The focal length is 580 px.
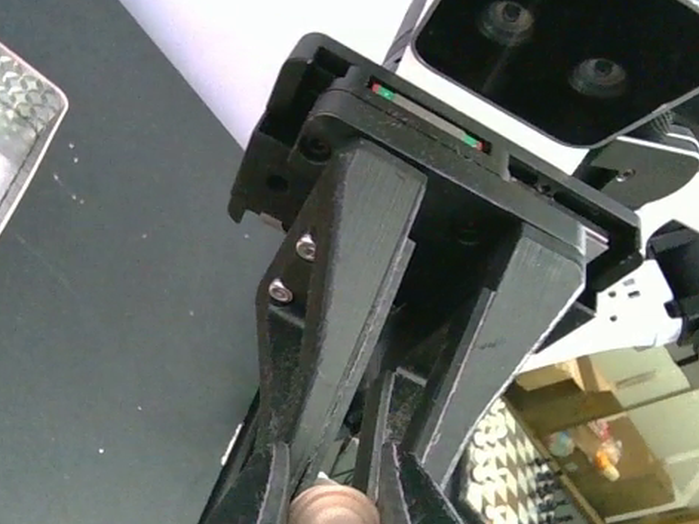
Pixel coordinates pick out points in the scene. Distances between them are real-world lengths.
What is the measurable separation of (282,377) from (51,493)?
29.2cm

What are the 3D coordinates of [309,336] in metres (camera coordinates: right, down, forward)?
(-0.008, 0.015, 0.114)

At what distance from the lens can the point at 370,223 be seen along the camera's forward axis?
118mm

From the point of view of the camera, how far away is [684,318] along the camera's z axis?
1.368 feet

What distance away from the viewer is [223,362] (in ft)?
1.69

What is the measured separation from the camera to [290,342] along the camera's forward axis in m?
0.15

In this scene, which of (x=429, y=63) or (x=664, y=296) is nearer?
(x=429, y=63)

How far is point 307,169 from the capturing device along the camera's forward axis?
0.14 meters

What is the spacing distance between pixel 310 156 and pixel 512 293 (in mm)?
56

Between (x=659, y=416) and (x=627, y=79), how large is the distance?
305.7 centimetres

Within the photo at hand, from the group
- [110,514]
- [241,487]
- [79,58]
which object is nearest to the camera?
[241,487]

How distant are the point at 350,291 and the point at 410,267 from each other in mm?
46

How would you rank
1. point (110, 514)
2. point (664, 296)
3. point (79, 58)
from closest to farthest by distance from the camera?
1. point (110, 514)
2. point (664, 296)
3. point (79, 58)

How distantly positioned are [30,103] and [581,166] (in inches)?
15.80

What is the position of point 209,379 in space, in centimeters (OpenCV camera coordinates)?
(-12.0, 10.1, 49.4)

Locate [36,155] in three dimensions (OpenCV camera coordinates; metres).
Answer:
(-0.225, -0.077, 0.413)

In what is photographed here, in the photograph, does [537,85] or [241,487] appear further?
[537,85]

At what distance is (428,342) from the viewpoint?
0.478ft

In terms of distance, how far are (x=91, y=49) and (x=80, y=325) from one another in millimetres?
294

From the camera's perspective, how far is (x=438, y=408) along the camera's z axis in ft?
0.37

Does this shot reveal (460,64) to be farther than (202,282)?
No

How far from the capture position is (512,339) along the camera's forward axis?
12.1 cm

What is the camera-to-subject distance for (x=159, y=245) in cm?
51.5
